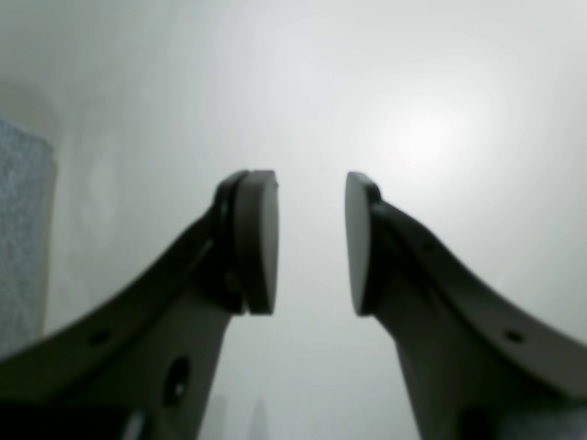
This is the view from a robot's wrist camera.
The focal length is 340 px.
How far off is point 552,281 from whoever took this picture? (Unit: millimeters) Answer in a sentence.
The estimated depth of point 552,281 from the camera is 304 millimetres.
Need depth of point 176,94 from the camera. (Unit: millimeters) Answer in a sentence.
The distance between the lens and point 176,94 is 268 millimetres.
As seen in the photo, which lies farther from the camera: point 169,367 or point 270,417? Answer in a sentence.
Out of point 169,367 and point 270,417, the one further from the camera is point 270,417.
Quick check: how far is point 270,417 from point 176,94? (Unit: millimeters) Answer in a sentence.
Measured point to point, point 270,417 and point 176,94 are 255 millimetres apart.
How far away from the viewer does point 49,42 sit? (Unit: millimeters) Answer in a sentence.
From the lens, point 49,42 is about 257 millimetres away.
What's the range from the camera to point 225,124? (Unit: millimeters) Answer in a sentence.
Relative to the camera, point 225,124 sits at a depth of 271 millimetres.
